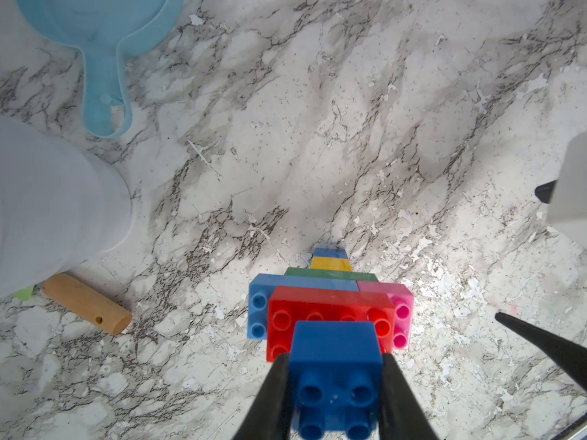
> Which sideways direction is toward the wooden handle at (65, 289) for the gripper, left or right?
left
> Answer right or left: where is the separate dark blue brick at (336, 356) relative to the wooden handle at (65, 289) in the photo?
right
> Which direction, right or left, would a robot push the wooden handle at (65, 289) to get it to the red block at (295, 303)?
right
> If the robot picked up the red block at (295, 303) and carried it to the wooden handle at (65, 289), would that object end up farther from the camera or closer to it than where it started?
farther
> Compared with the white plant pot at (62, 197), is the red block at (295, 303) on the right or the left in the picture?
right
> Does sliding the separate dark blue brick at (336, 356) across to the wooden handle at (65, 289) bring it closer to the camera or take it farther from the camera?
farther
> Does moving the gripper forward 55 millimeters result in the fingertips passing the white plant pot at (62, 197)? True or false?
False
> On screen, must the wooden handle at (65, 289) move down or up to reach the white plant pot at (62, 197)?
up
